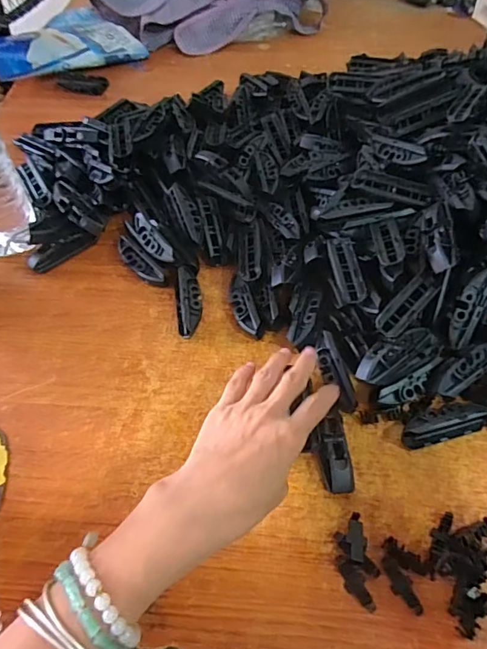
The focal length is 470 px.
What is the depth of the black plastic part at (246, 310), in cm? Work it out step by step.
Edges: (233, 275), (258, 339)
Real size ~ 6.2 cm
Size in the image = sqrt((258 - 233)**2 + (339 - 275)**2) = 69 px
Distance = focal length * real size / size in the image = 470 * 6.2 / 69 = 42.2 cm
